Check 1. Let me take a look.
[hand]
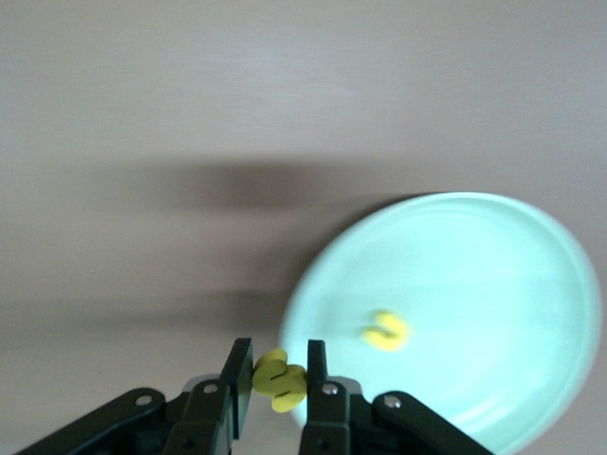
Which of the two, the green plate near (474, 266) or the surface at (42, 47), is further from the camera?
The green plate near (474, 266).
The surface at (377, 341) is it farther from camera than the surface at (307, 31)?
Yes.
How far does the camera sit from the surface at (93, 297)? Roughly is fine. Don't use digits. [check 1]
Twenty-three centimetres.
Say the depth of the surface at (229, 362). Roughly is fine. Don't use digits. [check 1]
Fourteen centimetres.
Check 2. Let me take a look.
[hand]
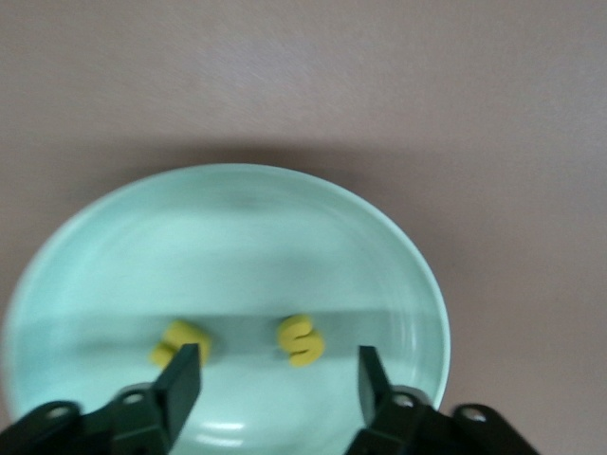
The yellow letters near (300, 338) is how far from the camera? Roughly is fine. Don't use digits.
Eighteen centimetres.
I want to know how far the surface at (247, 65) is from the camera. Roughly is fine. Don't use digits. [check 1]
Twenty centimetres.
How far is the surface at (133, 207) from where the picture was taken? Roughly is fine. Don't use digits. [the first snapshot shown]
Twenty-two centimetres.
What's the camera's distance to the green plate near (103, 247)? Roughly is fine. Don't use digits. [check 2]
Sixteen centimetres.
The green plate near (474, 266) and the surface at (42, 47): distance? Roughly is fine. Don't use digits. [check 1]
Twenty-eight centimetres.
